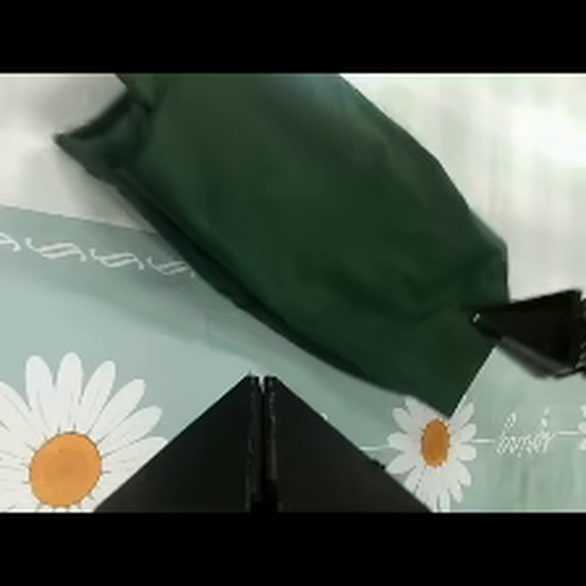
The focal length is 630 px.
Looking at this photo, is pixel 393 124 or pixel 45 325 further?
pixel 393 124

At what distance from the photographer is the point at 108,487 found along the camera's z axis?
0.340m

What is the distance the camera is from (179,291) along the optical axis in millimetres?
373

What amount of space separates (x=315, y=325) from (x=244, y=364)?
6.1cm

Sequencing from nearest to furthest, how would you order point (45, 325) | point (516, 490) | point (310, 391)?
point (45, 325) < point (310, 391) < point (516, 490)

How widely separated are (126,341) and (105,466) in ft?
0.225

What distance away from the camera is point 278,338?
418mm

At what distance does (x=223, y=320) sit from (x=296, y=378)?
7.1 cm

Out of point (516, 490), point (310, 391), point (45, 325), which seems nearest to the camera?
point (45, 325)

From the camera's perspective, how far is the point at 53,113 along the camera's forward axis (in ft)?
1.084

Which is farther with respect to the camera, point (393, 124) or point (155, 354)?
point (393, 124)

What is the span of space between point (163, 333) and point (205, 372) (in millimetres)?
37

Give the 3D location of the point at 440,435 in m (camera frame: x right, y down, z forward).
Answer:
(0.138, 0.109, 0.519)

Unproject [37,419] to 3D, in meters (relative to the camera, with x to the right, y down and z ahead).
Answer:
(-0.119, 0.059, 0.317)

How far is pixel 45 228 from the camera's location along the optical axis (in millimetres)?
325

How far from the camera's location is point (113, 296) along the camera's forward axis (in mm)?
347

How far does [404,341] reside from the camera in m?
0.476

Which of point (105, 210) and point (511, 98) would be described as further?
point (511, 98)

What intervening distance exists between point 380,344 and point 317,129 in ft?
0.531

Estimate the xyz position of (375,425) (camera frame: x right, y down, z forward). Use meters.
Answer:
(0.076, 0.091, 0.471)

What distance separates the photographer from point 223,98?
0.369 metres

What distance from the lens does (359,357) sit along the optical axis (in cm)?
45.8

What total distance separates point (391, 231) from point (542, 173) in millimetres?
279
